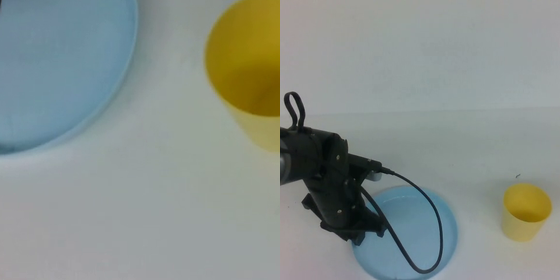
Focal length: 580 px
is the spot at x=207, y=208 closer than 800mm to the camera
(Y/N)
Y
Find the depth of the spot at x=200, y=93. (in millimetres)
422mm
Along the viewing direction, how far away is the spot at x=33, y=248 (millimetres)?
418mm
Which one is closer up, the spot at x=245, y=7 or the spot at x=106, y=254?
the spot at x=245, y=7
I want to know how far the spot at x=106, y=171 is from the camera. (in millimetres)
421mm
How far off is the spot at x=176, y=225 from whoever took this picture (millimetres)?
391mm
